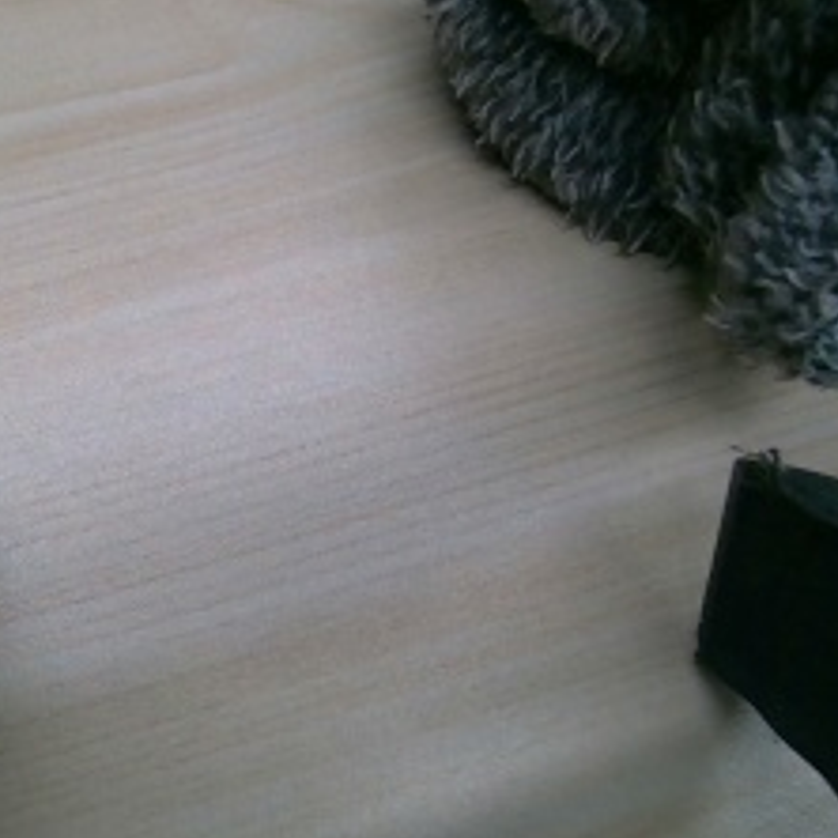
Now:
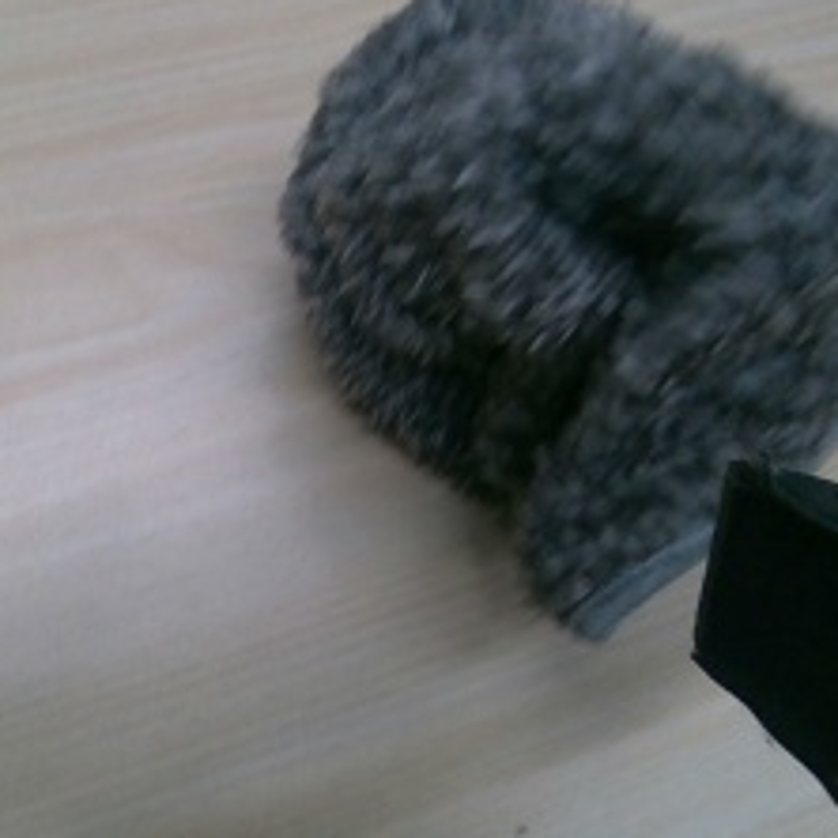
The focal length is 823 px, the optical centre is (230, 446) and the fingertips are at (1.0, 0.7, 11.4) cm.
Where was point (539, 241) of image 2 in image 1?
out of view
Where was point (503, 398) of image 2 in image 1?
[717, 84]
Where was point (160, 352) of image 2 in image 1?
[241, 101]
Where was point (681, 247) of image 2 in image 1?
out of view
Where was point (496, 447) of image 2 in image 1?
[695, 163]
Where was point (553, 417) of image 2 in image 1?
[796, 91]
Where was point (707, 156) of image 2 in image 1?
out of view
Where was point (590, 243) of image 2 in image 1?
out of view
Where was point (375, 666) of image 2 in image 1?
[528, 452]
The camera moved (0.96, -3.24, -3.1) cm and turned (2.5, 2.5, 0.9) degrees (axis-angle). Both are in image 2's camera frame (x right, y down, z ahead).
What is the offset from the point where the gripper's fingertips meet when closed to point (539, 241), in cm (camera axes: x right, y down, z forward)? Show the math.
Same point in image 1: out of view, so can't triangulate
Estimated depth ≈ 12.4 cm
Right of the camera = (x - centre x) × depth / focal length = (539 - 230) × 12.4 / 823 = 4.7 cm
Down from the camera = (y - centre y) × depth / focal length = (241 - 446) × 12.4 / 823 = -3.1 cm
From the fingertips = (right, down, depth) - fingertips = (4.7, -3.1, 12.4) - (1.0, 0.7, 11.4) = (3.7, -3.8, 1.0) cm
Between the fingers? no
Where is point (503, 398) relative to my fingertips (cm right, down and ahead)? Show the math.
Same point in image 1: (717, 84)
Lens distortion: small
Corrected for the turn = (717, 84) rotated by (-2.5, -2.5, -0.9) degrees = (656, 127)
Shift in y = 127 - 398 = -271 px
Pixels from centre = 127 - 446 = -319 px
Depth = (focal length × move down - pixels from centre × move ahead) / shift = (823 × (-3.24) - (-319) × (-3.1)) / (-271) = (-2666.52 - 988.9) / (-271) = -3655.42 / (-271) = 13.5 cm
Right of the camera = (x - centre x) × depth / focal length = (503 - 230) × 13.5 / 823 = 4.5 cm
Down from the camera = (y - centre y) × depth / focal length = (398 - 446) × 13.5 / 823 = -0.8 cm
From the fingertips = (right, down, depth) - fingertips = (4.5, -0.8, 13.5) - (1.0, 0.7, 11.4) = (3.5, -1.5, 2.1) cm
Between the fingers? no
